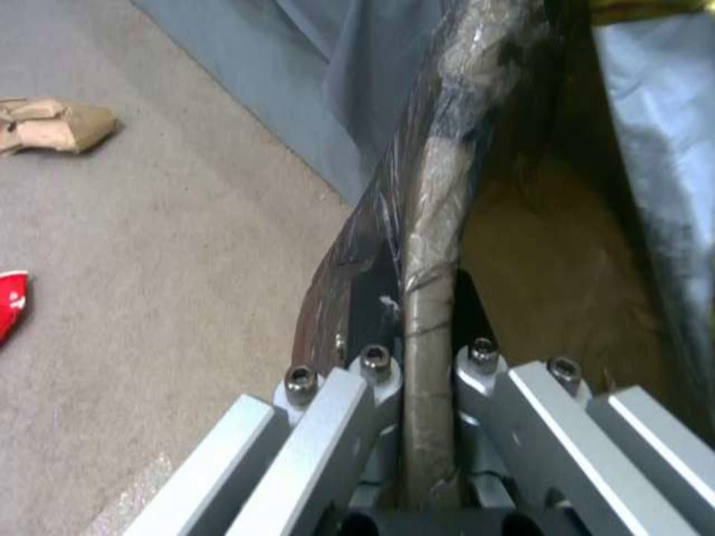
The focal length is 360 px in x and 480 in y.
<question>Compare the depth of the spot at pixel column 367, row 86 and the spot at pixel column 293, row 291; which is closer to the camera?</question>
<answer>The spot at pixel column 367, row 86</answer>
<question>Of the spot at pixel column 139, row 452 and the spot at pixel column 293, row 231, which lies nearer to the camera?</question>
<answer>The spot at pixel column 139, row 452</answer>
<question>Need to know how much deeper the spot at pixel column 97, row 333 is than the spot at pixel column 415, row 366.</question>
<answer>14.3 in</answer>
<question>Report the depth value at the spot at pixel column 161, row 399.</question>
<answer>16.2 in</answer>
